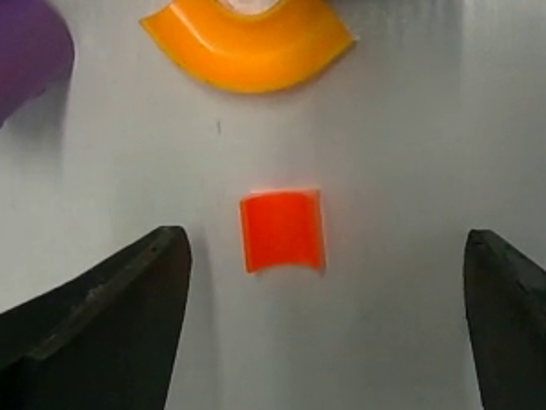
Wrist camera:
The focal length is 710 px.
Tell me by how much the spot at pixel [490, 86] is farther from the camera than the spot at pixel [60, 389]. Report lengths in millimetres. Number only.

51

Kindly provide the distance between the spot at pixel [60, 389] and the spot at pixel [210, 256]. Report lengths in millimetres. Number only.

72

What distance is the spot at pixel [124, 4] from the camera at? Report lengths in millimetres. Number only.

156

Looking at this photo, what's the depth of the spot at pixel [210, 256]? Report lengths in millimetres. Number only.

163

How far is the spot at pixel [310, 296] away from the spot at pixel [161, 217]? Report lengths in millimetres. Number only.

38

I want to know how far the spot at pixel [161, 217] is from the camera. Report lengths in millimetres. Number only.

164

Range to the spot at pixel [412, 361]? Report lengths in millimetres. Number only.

158

